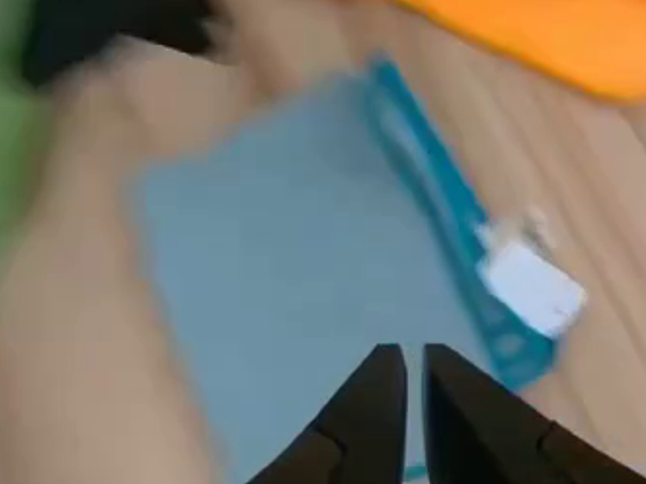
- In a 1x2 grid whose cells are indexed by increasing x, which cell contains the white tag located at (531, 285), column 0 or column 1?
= column 1
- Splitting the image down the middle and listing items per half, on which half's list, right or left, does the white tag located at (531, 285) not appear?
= left
